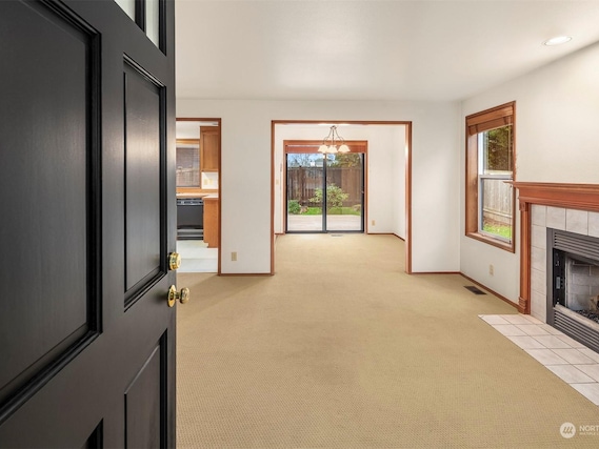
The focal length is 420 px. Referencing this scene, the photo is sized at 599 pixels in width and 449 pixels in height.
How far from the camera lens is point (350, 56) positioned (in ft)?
11.3

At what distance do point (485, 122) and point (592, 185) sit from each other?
2.00 m

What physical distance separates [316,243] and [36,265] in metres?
7.79

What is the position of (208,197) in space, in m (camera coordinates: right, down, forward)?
(-1.70, -0.51, 7.87)

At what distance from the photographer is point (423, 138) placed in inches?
217

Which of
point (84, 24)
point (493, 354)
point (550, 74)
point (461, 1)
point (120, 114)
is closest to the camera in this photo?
point (84, 24)

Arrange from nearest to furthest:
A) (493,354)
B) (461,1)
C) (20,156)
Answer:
(20,156) < (461,1) < (493,354)

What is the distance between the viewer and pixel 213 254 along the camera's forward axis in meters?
7.13

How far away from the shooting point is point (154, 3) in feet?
3.97

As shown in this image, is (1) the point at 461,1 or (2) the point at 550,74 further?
(2) the point at 550,74

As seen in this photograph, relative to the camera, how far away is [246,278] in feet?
17.8

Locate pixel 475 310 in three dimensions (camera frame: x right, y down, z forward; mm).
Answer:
(1710, 840, 4068)

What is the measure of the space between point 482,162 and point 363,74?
2092 millimetres

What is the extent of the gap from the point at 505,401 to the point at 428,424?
1.80 feet

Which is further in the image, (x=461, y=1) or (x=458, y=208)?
(x=458, y=208)

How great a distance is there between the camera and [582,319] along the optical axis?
3.25 metres

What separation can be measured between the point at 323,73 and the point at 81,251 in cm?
361

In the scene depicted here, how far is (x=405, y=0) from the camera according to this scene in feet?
7.99

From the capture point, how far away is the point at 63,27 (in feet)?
2.22

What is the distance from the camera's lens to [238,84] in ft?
14.7

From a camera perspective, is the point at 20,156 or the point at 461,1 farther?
the point at 461,1

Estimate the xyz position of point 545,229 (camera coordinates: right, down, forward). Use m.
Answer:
(2.17, 0.05, 3.68)

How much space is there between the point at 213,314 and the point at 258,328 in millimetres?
601
